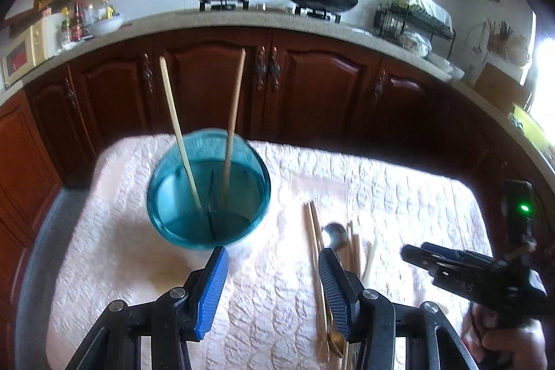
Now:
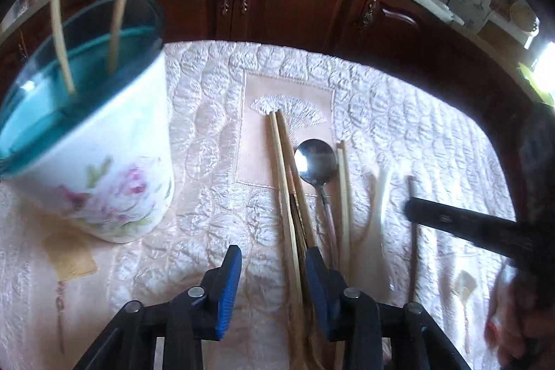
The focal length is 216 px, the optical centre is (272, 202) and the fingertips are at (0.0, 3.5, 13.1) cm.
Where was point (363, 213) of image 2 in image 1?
[361, 269]
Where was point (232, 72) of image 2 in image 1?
[282, 173]
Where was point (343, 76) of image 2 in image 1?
[354, 172]
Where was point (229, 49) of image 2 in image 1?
[280, 154]
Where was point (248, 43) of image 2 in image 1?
[291, 148]
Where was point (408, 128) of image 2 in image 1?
[399, 205]
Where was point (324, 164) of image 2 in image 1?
[339, 239]
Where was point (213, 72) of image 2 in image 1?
[269, 172]
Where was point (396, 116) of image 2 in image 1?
[390, 197]
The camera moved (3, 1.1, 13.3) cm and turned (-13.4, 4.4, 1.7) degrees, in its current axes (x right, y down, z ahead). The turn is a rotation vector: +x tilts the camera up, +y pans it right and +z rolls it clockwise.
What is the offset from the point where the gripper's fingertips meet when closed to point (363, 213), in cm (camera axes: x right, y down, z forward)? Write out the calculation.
Same point in image 1: (361, 269)
Lens distortion: too large to triangulate
Estimated depth ~ 18.2 cm
Right of the camera ~ 8.1 cm
Down from the camera ~ 1.1 cm
Offset = (right, down, depth) - fingertips = (8.1, 1.1, 18.2) - (0.0, 3.5, 13.1) = (8.1, -2.4, 5.1) cm
Is that point where the fingertips would close? no
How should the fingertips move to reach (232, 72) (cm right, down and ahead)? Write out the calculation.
Same point in image 1: (282, 173)
Lens distortion: too large to triangulate
Estimated depth ~ 20.1 cm
Right of the camera ~ -4.4 cm
Down from the camera ~ -14.0 cm
Offset = (right, down, depth) - fingertips = (-4.4, -14.0, 20.1) - (0.0, 3.5, 13.1) = (-4.4, -17.5, 7.0) cm
Is that point where the fingertips would close? no
